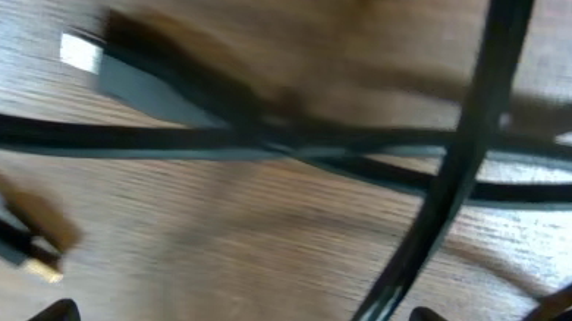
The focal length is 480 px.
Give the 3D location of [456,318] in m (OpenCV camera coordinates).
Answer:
(0.050, 0.047, 0.144)

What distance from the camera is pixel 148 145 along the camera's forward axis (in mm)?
120

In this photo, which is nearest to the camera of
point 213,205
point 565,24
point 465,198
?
point 565,24

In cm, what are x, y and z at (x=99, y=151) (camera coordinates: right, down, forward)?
(-5.1, -0.2, 12.5)

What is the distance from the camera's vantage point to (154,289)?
16.8cm

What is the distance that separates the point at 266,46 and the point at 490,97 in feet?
0.15

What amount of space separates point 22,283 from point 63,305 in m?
0.12

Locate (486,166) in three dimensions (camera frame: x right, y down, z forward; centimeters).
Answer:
(4.4, 0.1, 10.9)

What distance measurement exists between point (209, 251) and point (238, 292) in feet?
0.07

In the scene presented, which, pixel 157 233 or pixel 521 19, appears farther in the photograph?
pixel 157 233

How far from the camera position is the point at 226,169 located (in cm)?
12.4

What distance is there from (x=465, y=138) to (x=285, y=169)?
0.04 m

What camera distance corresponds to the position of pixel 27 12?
10.5 centimetres

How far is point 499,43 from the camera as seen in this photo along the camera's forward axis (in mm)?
90

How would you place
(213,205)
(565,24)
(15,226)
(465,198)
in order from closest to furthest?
(565,24), (465,198), (213,205), (15,226)

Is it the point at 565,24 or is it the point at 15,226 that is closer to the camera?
the point at 565,24

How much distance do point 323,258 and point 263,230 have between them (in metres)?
0.02

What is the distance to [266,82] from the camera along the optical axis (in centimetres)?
10.5

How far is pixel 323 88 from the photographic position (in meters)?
0.10

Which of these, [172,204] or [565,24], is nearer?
[565,24]

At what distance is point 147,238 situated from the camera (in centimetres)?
15.0

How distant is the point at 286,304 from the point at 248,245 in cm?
2.9

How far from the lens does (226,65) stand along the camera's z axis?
0.342ft
